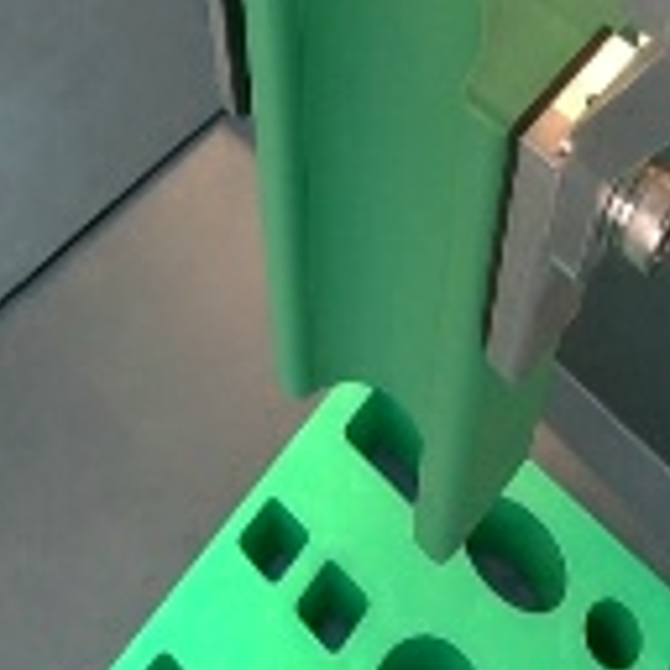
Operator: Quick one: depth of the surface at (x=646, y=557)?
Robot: 45.0 centimeters
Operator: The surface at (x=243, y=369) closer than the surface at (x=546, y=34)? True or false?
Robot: False
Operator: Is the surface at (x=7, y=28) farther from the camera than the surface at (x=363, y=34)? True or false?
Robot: True
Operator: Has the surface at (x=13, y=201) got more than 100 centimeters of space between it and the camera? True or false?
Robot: False
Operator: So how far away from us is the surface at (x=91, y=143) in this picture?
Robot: 56.3 centimeters
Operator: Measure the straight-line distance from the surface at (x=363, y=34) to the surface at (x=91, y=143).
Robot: 45.7 centimeters
